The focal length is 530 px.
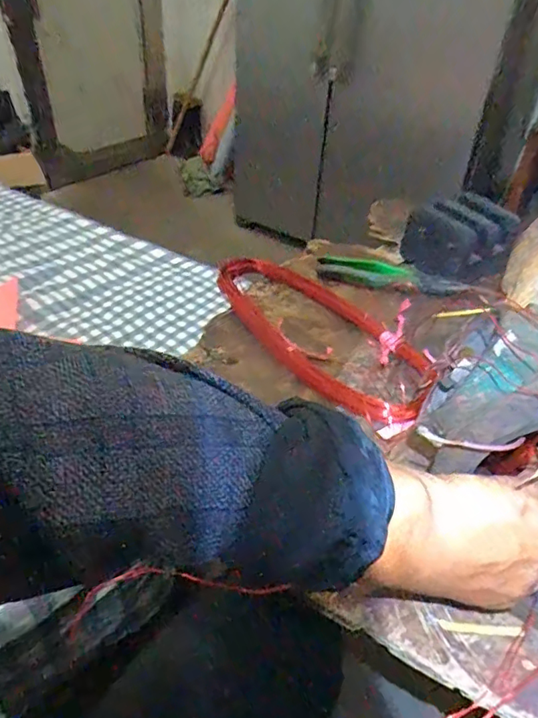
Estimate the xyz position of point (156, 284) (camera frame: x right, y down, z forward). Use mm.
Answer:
(-226, -150, 1076)

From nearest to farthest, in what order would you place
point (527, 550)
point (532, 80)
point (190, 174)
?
point (527, 550) < point (532, 80) < point (190, 174)

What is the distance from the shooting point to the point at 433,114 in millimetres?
1666

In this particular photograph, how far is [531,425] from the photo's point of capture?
11.54 inches

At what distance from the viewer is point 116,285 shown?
104.8 cm

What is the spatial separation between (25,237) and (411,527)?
1.23 metres

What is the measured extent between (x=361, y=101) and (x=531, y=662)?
5.088ft

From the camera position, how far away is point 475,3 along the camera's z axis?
56.95 inches

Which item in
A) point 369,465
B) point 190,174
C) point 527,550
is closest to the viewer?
point 369,465

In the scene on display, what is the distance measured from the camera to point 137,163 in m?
2.62

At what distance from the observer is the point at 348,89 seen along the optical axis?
152.5cm

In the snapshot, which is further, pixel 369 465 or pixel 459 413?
pixel 459 413

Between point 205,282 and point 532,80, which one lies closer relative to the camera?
point 205,282

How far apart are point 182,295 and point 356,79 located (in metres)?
0.93

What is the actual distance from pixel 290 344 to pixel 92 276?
0.63 m

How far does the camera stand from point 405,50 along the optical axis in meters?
1.52

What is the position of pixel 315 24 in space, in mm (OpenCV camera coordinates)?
(111, -800, 1276)

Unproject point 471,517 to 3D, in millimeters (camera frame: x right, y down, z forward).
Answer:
(120, 94, 317)

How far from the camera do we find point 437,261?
28.69 inches

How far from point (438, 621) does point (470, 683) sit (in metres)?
0.04

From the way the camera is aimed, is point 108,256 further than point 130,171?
No

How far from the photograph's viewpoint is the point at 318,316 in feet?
2.14

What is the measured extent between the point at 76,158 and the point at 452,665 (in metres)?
2.52
